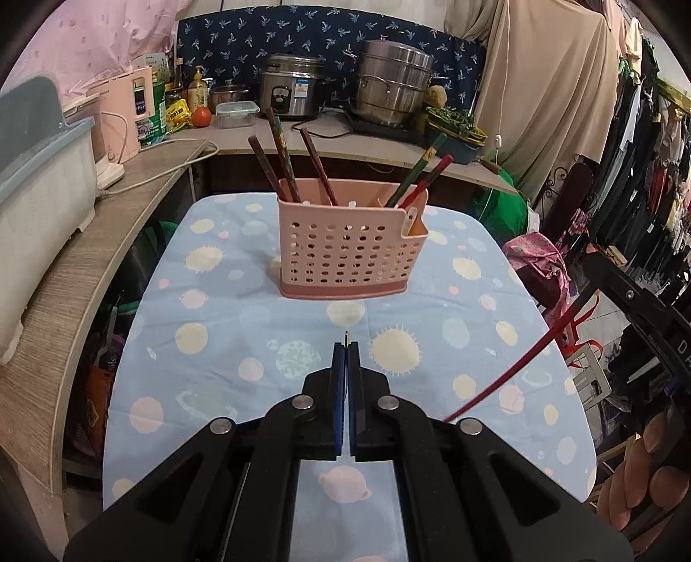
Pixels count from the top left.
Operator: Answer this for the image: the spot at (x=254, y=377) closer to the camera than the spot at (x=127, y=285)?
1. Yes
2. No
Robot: 1
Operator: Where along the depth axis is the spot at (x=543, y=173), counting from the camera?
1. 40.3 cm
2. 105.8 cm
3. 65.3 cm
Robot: 2
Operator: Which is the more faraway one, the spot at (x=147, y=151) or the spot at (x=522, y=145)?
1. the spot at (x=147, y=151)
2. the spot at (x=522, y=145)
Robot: 2
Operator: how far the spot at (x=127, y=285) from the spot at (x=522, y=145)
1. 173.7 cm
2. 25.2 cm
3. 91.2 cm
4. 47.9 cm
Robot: 1
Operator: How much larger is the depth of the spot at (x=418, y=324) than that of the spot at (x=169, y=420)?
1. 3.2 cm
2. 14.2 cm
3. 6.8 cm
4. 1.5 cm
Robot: 2
